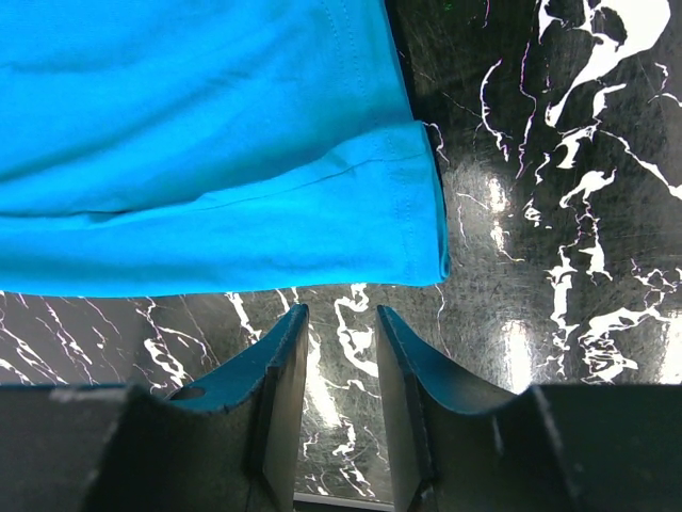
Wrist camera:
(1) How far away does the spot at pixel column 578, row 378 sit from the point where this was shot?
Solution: 23.5 cm
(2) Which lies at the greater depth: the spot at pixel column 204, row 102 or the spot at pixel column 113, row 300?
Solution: the spot at pixel column 113, row 300
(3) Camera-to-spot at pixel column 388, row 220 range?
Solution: 20.3 cm
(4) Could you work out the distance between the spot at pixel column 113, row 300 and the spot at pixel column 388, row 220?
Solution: 22.4 cm
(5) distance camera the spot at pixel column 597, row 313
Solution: 20.8 cm
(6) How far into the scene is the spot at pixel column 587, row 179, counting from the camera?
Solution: 17.4 cm
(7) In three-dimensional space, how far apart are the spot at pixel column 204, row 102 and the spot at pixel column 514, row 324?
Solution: 19.4 cm
